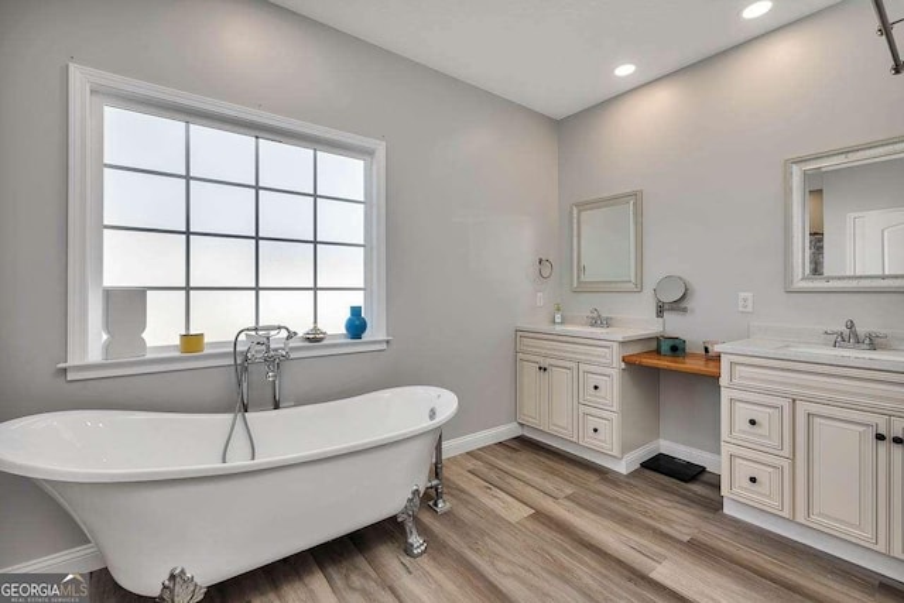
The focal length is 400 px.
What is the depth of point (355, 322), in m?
2.424
